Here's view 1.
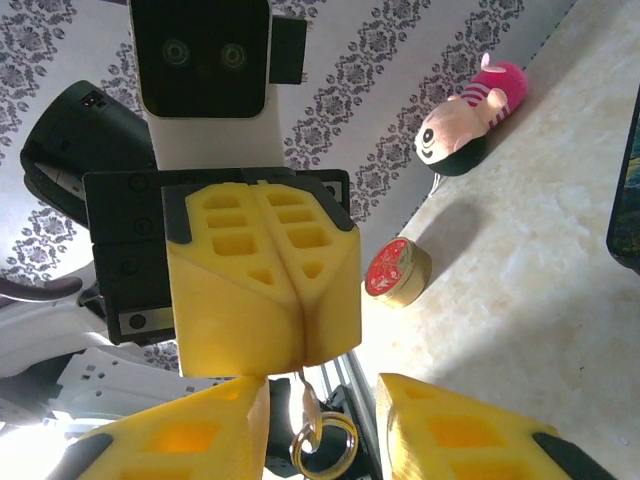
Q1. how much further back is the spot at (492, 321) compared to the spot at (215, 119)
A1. Approximately 26.4 centimeters.

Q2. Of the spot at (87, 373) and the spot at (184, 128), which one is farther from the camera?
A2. The spot at (87, 373).

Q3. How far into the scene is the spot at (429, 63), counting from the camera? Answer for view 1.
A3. Approximately 64.5 centimeters.

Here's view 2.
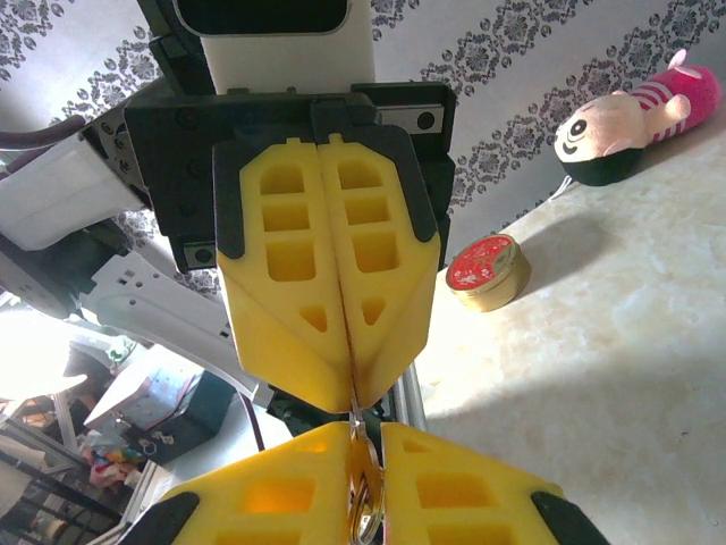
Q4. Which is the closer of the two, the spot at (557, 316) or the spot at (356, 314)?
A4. The spot at (356, 314).

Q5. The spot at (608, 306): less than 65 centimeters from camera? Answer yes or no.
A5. Yes.

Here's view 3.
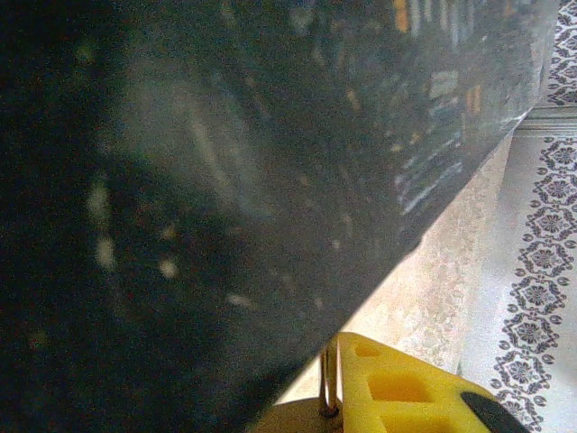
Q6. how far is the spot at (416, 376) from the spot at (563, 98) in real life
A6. Approximately 69.5 centimeters.

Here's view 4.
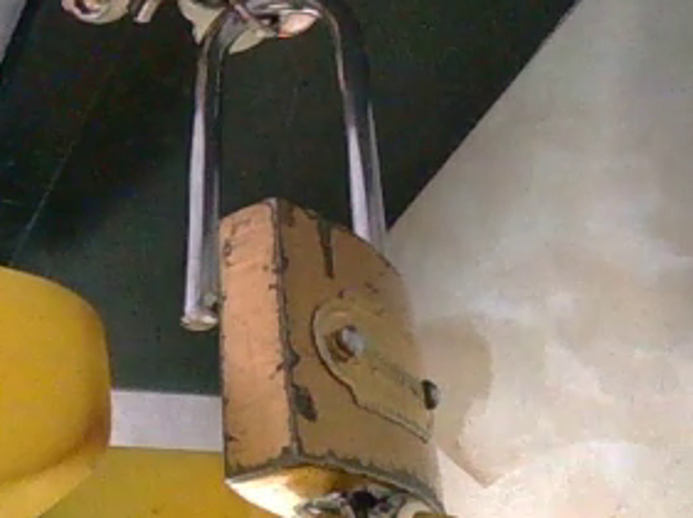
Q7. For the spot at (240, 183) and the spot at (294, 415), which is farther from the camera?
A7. The spot at (240, 183).

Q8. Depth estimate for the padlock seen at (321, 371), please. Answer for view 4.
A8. Approximately 8.7 centimeters.

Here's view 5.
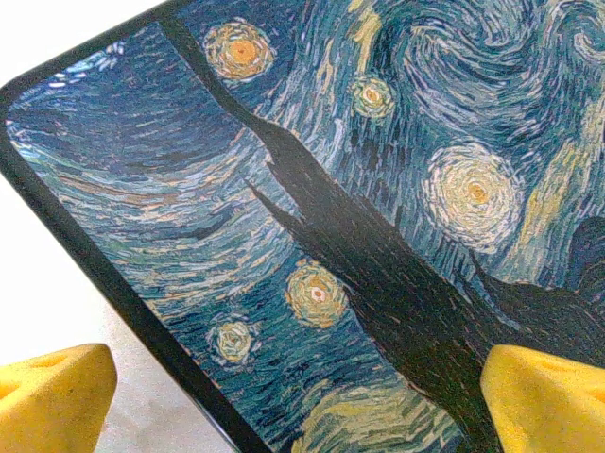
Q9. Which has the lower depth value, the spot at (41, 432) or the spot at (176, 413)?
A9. The spot at (41, 432).

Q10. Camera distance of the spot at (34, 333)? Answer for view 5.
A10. Approximately 14.3 centimeters.

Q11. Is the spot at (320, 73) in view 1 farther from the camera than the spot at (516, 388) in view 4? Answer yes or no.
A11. Yes.

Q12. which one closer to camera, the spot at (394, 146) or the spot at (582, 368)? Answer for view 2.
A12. The spot at (394, 146).

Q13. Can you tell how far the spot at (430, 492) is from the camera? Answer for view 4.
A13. Approximately 9.3 centimeters.

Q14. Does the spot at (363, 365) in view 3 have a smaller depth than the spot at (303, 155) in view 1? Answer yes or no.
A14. Yes.

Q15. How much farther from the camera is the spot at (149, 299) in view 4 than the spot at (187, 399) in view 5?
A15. 5.6 centimeters.

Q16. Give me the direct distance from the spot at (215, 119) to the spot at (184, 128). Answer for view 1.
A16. Approximately 1.2 centimeters.

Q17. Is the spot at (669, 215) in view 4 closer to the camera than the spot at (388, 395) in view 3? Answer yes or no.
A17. No.

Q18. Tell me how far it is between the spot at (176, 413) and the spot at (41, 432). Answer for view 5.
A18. Approximately 8.8 centimeters.

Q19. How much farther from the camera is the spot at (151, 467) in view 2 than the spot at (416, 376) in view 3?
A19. 73.6 centimeters.

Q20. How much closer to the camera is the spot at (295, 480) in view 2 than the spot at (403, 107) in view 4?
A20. 10.3 centimeters.

